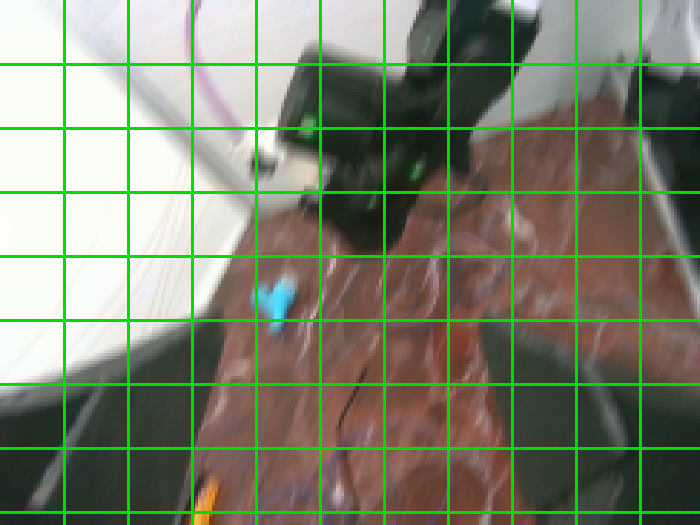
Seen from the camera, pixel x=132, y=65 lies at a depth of seventy-seven centimetres.
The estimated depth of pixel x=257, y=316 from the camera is sixty-nine centimetres.
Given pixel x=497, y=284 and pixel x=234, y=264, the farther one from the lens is pixel x=234, y=264.
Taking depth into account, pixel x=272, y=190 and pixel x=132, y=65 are thirty-five centimetres apart.
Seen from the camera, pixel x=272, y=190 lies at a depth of ninety-five centimetres.
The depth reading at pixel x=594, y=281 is forty-one centimetres.
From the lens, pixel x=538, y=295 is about forty-four centimetres away.
